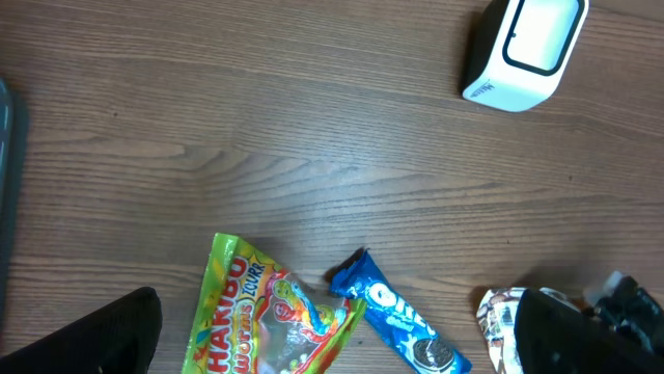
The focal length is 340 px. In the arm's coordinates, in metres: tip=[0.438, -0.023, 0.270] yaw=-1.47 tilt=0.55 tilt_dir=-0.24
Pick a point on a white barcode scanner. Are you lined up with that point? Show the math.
White barcode scanner: at (529, 29)
Going straight down, the gripper lands at: (279, 234)
Gap right in the image ≈ 0.245 m
Gap up in the image ≈ 0.215 m
Image right, in the arm's axes = (cos(yaw), sin(yaw)) = (cos(-1.47), sin(-1.47)) = (0.101, -0.995)
Image up, in the arm's axes = (-sin(yaw), cos(yaw)) = (0.995, 0.101)
Move = gap right · image right + gap up · image up = 0.245 · (0.101, -0.995) + 0.215 · (0.995, 0.101) = (0.239, -0.222) m
Target = tip + move = (0.438, -0.023) + (0.239, -0.222) = (0.677, -0.245) m
Length of the move = √(0.239² + (-0.222)²) = 0.326 m
Lined up (within 0.02 m)? 0.326 ≥ 0.02, so no
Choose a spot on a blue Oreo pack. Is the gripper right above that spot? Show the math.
Blue Oreo pack: at (407, 332)
Going straight down, the gripper lands at: (279, 234)
Gap right in the image ≈ 0.131 m
Gap up in the image ≈ -0.100 m
Image right, in the arm's axes = (cos(yaw), sin(yaw)) = (cos(-1.47), sin(-1.47)) = (0.101, -0.995)
Image up, in the arm's axes = (-sin(yaw), cos(yaw)) = (0.995, 0.101)
Move = gap right · image right + gap up · image up = 0.131 · (0.101, -0.995) + (-0.100) · (0.995, 0.101) = (-0.086, -0.140) m
Target = tip + move = (0.438, -0.023) + (-0.086, -0.140) = (0.352, -0.163) m
Length of the move = √((-0.086)² + (-0.140)²) = 0.164 m
Lined up (within 0.02 m)? 0.164 ≥ 0.02, so no
